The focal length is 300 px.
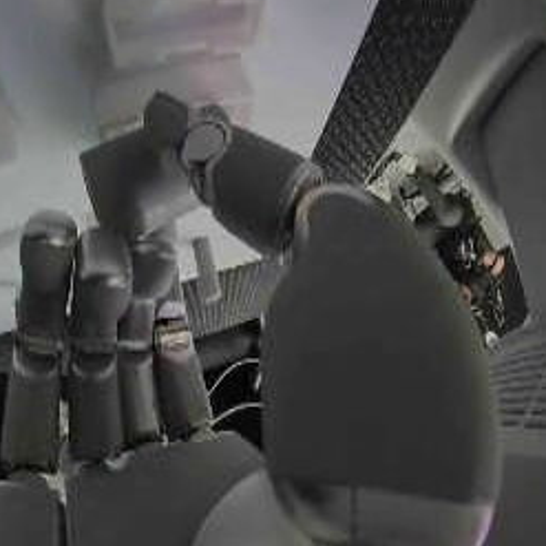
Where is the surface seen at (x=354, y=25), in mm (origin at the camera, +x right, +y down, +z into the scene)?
(43, -94, 123)

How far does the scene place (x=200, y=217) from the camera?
21.0 centimetres

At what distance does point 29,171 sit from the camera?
110 mm

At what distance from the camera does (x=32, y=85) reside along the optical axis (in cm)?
8.0

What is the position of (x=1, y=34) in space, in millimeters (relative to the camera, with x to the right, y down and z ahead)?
(-88, -66, 59)

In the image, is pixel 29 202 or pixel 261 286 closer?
pixel 29 202

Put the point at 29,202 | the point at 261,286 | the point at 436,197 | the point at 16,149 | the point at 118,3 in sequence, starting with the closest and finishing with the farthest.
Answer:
1. the point at 118,3
2. the point at 16,149
3. the point at 29,202
4. the point at 261,286
5. the point at 436,197

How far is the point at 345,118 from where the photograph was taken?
7.60 inches

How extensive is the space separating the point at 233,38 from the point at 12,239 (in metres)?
0.17

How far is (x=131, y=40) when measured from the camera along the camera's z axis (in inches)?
3.24

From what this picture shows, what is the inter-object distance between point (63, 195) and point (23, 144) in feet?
0.13

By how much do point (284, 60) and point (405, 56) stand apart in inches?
3.50

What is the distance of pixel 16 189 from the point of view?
113 mm

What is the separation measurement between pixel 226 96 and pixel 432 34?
0.439ft

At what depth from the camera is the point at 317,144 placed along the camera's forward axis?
20.8cm

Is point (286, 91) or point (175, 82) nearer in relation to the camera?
point (175, 82)

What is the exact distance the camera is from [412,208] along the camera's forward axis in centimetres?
230.5

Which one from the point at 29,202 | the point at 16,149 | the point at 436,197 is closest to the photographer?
the point at 16,149

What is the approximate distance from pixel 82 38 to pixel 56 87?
22 millimetres

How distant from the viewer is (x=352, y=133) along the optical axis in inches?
8.40

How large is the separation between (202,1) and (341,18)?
0.07 metres

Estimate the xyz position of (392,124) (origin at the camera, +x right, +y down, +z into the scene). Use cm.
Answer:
(9.9, -9.3, 22.2)

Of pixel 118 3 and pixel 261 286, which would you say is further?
pixel 261 286
